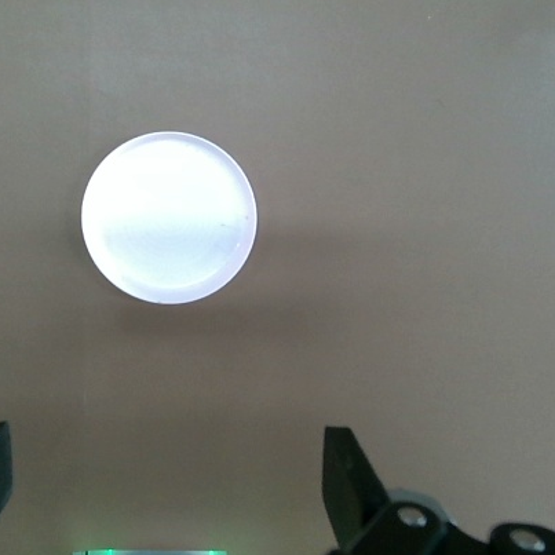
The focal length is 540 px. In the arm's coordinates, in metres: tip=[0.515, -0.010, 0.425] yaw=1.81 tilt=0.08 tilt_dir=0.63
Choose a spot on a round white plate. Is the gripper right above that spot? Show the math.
Round white plate: pixel (168, 207)
Spot straight below the gripper: (181, 226)
Error right in the image ≈ -0.013 m
Error up in the image ≈ 0.022 m
Image right, in the arm's axes = (cos(yaw), sin(yaw)) = (cos(1.81), sin(1.81)) = (-0.237, 0.972)
Image up, in the arm's axes = (-sin(yaw), cos(yaw)) = (-0.972, -0.237)
Move = error right × image right + error up × image up = -0.013 × (-0.237, 0.972) + 0.022 × (-0.972, -0.237) = (-0.018, -0.018) m
New position = tip + move = (0.515, -0.010) + (-0.018, -0.018) = (0.497, -0.028) m
Length of the move = √((-0.018)² + (-0.018)²) = 0.025 m
Lined up (within 0.02 m)? 0.025 ≥ 0.02, so no
